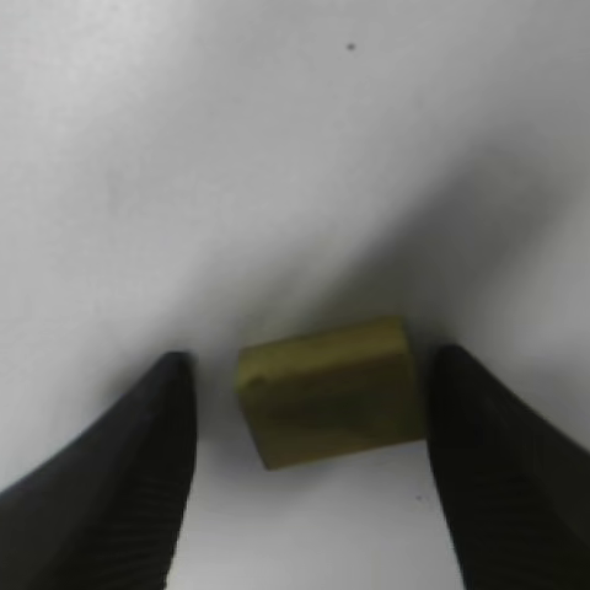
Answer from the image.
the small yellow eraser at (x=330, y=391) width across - 3.2 centimetres
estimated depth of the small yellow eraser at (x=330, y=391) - 10.7 centimetres
